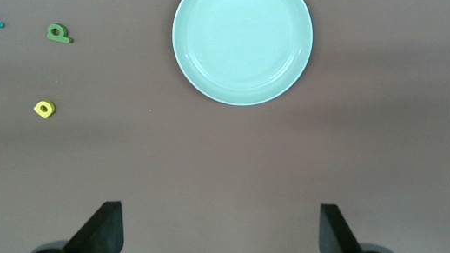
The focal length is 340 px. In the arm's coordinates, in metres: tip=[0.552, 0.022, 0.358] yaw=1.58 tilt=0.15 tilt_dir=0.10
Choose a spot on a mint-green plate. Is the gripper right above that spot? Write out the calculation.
Mint-green plate: pixel (242, 36)
Where the gripper would land: (233, 67)
Gap right in the image ≈ 0.015 m
Gap up in the image ≈ 0.046 m
Image right, in the arm's axes = (cos(yaw), sin(yaw)) = (cos(1.58), sin(1.58)) = (-0.009, 1.000)
Image up, in the arm's axes = (-sin(yaw), cos(yaw)) = (-1.000, -0.009)
Move = gap right * image right + gap up * image up = 0.015 * (-0.009, 1.000) + 0.046 * (-1.000, -0.009) = (-0.046, 0.015) m
Target = tip + move = (0.552, 0.022) + (-0.046, 0.015) = (0.506, 0.037) m
Length of the move = sqrt((-0.046)^2 + 0.015^2) = 0.048 m
Lined up (within 0.02 m)? 0.048 >= 0.02, so no
